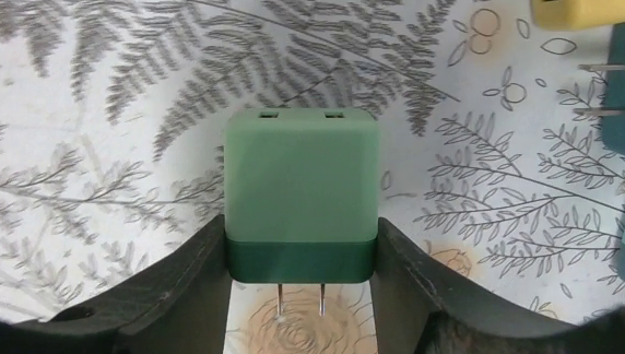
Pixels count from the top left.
shallower of point column 18, row 219 and point column 296, row 121: point column 296, row 121
point column 580, row 275 camera depth: 16.9 centimeters
range to point column 601, row 215: 16.2 centimeters
est. distance point column 609, row 203 to point column 601, row 215: 0.5 centimeters
distance from point column 18, row 219 to point column 296, row 121: 10.8 centimeters
depth to point column 547, row 191: 15.9 centimeters
point column 448, row 129 z-depth: 15.3 centimeters
